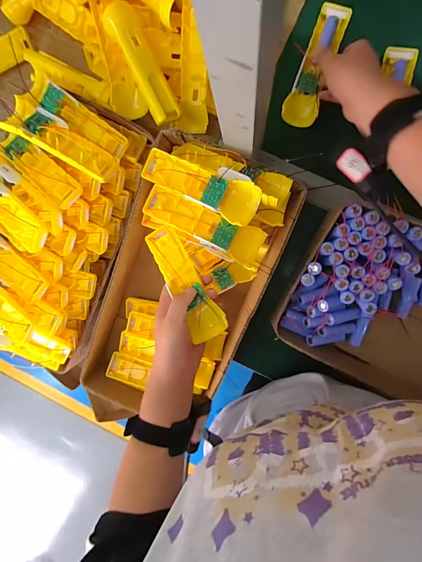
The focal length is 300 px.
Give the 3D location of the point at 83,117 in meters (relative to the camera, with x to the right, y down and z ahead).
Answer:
(-0.173, -0.221, 0.392)

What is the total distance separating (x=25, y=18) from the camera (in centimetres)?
46.1

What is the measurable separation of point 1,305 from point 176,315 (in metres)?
0.27

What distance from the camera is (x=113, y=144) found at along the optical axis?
0.40 metres

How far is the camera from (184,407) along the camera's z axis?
35.1cm

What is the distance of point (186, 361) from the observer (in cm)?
34.5

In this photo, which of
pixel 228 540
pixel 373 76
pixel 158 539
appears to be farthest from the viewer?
pixel 373 76

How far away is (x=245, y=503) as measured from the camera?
0.20m

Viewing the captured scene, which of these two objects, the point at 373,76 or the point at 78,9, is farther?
the point at 78,9

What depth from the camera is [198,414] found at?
39.1 cm

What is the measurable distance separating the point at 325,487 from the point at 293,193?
334mm

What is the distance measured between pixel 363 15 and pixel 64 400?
1717mm

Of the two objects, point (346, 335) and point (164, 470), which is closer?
point (164, 470)

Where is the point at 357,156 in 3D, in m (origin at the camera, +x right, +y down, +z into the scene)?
(0.160, -0.138, 0.332)

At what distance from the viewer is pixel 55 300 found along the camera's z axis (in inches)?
17.53

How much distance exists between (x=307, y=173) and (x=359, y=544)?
43.8 centimetres

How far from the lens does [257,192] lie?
1.183 ft

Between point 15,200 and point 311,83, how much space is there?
44.5 centimetres

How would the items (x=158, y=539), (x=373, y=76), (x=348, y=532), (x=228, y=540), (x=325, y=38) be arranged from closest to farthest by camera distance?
(x=348, y=532), (x=228, y=540), (x=158, y=539), (x=373, y=76), (x=325, y=38)

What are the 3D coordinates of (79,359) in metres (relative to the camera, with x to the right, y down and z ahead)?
(-0.235, 0.138, 0.520)

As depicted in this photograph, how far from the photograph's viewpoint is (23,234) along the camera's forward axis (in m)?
0.37

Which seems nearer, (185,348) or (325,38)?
(185,348)

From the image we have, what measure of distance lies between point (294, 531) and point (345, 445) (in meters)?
0.07
